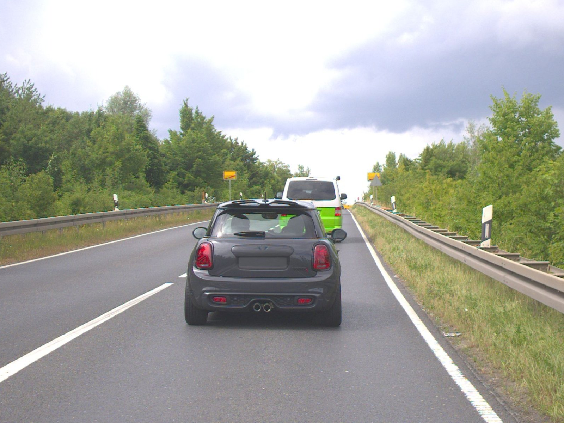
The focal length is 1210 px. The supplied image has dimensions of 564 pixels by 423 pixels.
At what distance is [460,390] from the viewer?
30.8 feet

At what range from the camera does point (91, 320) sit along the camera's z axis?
13885mm

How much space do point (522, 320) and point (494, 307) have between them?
44.0 inches

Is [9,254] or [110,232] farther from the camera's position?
[110,232]

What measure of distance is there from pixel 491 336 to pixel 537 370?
2.62 metres

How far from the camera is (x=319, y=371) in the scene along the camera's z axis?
407 inches

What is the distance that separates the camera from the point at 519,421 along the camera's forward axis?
824 centimetres

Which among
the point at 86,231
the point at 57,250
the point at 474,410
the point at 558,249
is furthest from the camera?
the point at 86,231

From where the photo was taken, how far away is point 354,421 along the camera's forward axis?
8.19 meters

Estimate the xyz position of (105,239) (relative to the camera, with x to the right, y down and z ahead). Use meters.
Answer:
(-4.84, 0.77, 33.22)

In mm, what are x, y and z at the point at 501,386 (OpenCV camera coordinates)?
(1769, 1407, 9766)

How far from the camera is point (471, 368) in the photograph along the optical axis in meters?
10.6

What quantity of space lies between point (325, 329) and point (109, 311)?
9.69 ft

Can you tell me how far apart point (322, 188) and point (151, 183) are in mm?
32284

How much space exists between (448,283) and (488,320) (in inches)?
192

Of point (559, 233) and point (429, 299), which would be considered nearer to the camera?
point (429, 299)

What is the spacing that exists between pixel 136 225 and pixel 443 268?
22.4 m

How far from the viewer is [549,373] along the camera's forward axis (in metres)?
9.46

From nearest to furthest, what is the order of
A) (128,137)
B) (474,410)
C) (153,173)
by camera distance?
1. (474,410)
2. (128,137)
3. (153,173)

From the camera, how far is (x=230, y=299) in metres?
12.7

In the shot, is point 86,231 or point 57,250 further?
point 86,231

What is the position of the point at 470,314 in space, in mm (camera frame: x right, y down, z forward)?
(2062, 1125, 13208)

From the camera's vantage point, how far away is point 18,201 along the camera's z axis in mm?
35642
